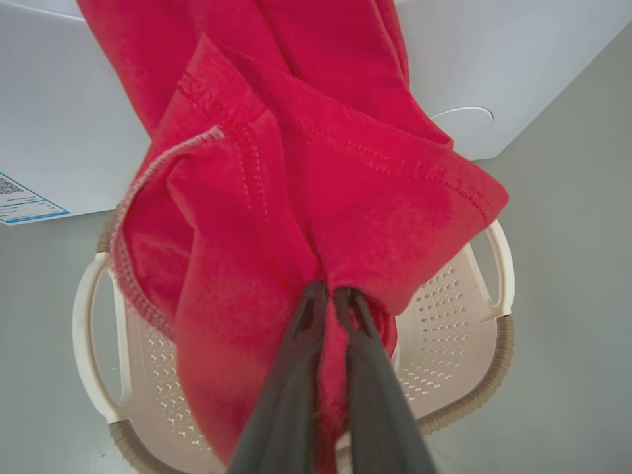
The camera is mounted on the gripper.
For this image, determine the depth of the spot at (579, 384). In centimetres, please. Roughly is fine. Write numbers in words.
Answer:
thirty-five centimetres
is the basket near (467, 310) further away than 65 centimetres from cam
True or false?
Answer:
false
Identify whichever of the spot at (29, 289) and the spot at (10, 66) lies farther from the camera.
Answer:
the spot at (29, 289)
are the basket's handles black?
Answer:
no, they're cream or off-white
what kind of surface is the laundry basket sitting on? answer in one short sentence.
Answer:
it's sitting on a plain grey floor.
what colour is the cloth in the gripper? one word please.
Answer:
red
